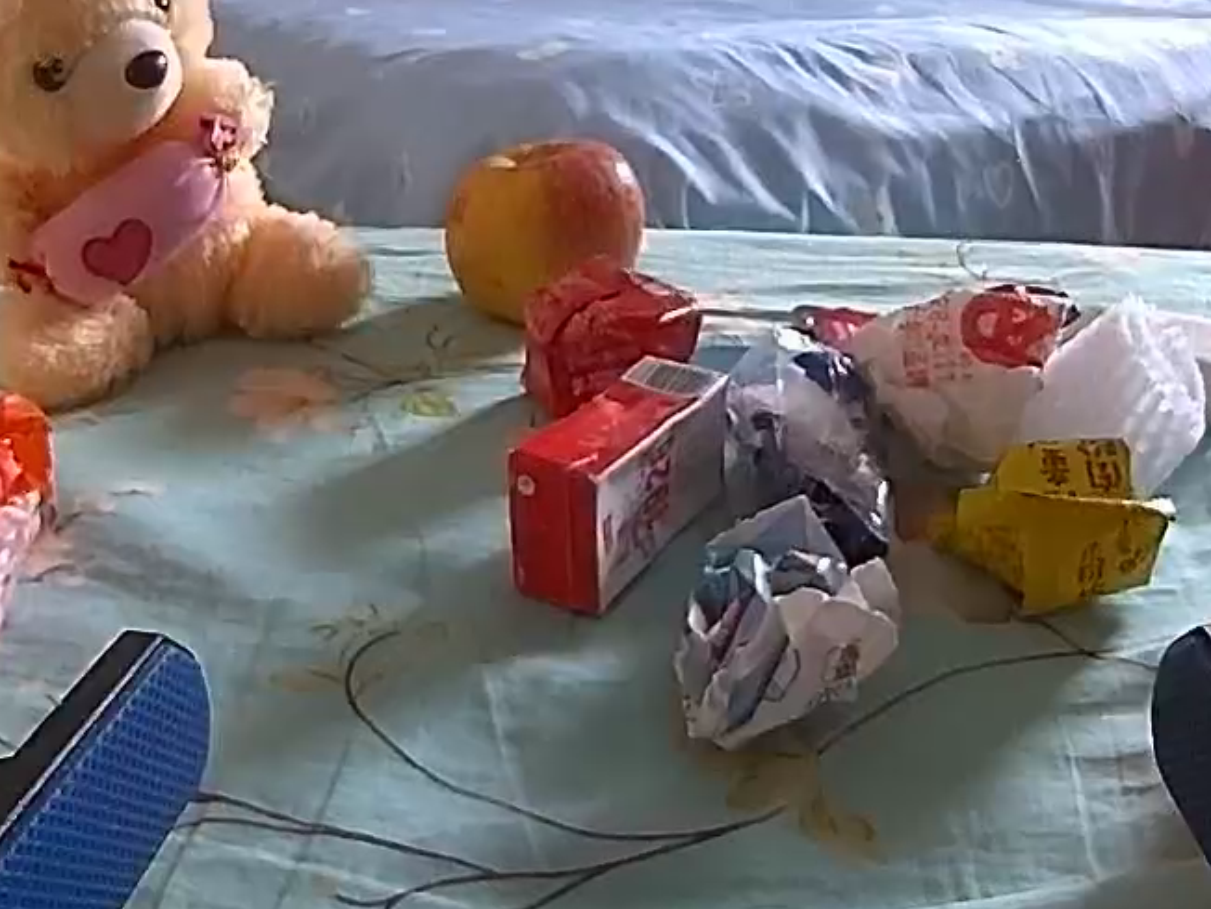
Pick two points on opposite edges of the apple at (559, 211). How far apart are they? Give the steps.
Real size ~ 9.6 cm
Endpoints: (450, 267), (634, 173)
Apparent size = sqrt((634 - 450)**2 + (267 - 173)**2) = 207 px
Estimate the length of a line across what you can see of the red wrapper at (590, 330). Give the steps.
Real size ~ 6.5 cm
Endpoints: (523, 361), (681, 290)
Apparent size = sqrt((681 - 523)**2 + (361 - 290)**2) = 173 px
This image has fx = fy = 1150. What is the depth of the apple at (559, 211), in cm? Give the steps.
Depth = focal length * real size / apparent size = 1150 * 9.6 / 207 = 53.3 cm
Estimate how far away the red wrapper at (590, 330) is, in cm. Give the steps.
Depth = focal length * real size / apparent size = 1150 * 6.5 / 173 = 43.2 cm
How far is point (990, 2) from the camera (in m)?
1.60
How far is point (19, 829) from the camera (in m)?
0.07
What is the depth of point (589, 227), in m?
0.52
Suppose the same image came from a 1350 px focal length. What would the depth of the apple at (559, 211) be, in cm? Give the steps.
Depth = focal length * real size / apparent size = 1350 * 9.6 / 207 = 62.6 cm
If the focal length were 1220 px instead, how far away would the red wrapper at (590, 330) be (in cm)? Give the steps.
Depth = focal length * real size / apparent size = 1220 * 6.5 / 173 = 45.8 cm
